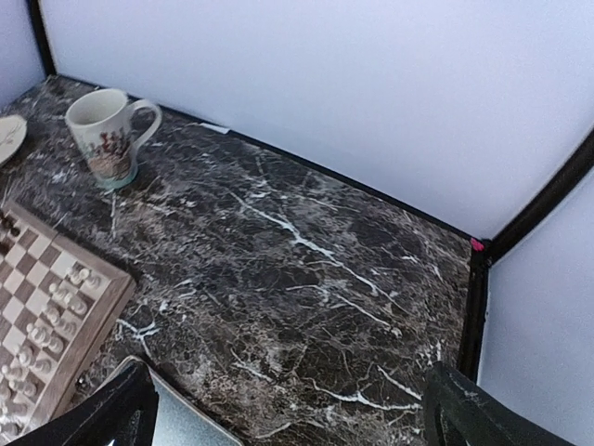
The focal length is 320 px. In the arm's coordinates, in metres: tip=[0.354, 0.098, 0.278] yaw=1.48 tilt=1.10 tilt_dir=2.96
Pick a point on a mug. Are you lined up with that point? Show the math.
Mug: at (104, 127)
Where the gripper would land if lowered vertically: (249, 415)
Error right in the image ≈ -0.222 m
Error up in the image ≈ 0.303 m
Image right, in the arm's axes = (cos(yaw), sin(yaw)) = (cos(1.48), sin(1.48)) = (0.091, 0.996)
Image up, in the arm's axes = (-sin(yaw), cos(yaw)) = (-0.996, 0.091)
Move = error right · image right + error up · image up = -0.222 · (0.091, 0.996) + 0.303 · (-0.996, 0.091) = (-0.322, -0.194) m
Target = tip + move = (0.354, 0.098) + (-0.322, -0.194) = (0.032, -0.096) m
Distance to move = √((-0.322)² + (-0.194)²) = 0.376 m
Lined up (within 0.02 m)? 0.376 ≥ 0.02, so no
